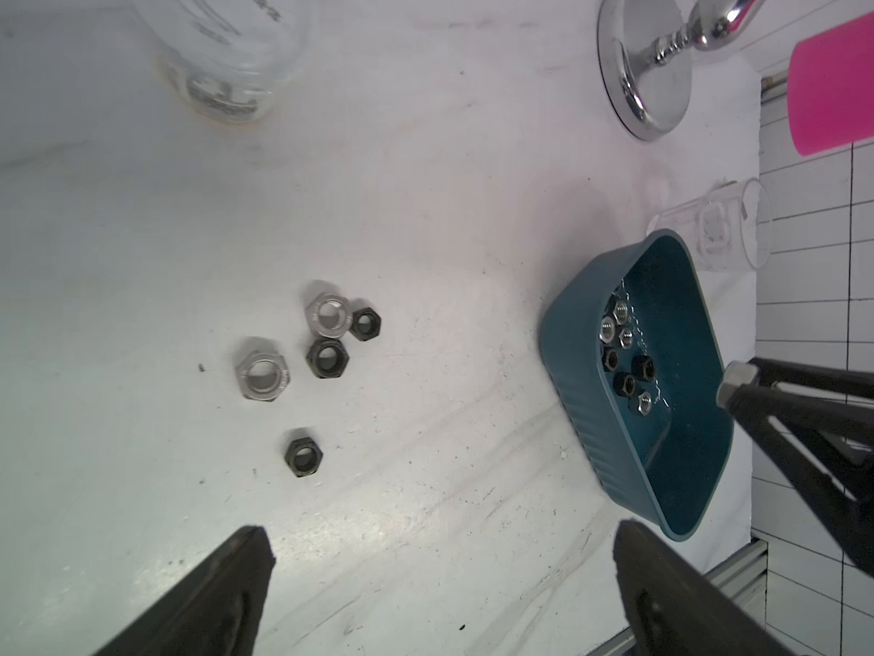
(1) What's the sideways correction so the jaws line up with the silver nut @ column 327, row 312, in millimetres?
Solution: Roughly 61mm left for the silver nut @ column 327, row 312.
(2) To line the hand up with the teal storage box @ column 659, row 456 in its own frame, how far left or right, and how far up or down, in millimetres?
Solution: In the end effector's frame, pointing the fingers straight at the teal storage box @ column 659, row 456 calls for a shift of 246mm right and 206mm down.
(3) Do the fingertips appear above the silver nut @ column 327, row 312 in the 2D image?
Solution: No.
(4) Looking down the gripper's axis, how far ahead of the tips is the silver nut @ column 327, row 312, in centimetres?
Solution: Around 13.5cm to go.
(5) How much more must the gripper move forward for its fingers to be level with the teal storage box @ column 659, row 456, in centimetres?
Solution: 23.5cm forward.
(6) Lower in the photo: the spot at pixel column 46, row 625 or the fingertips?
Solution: The spot at pixel column 46, row 625 is lower in the photo.
